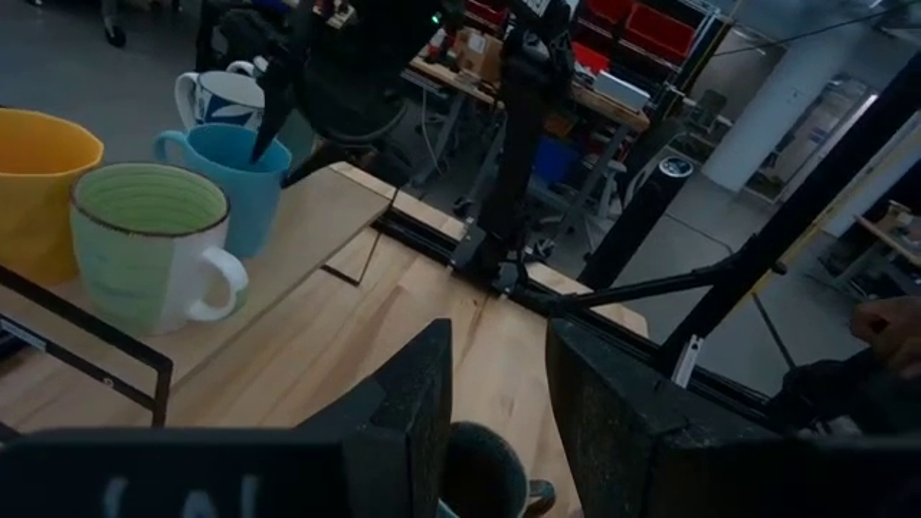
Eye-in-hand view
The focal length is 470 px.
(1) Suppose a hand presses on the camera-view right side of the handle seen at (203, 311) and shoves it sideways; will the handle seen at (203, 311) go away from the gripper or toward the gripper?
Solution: away from the gripper
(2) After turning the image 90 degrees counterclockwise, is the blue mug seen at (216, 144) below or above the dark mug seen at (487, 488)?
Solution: below
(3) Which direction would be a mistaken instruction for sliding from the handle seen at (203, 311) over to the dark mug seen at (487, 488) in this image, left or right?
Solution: left
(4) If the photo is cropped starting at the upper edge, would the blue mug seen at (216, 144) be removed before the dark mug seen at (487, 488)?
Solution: yes
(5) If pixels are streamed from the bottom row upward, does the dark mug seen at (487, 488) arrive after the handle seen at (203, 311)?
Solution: no
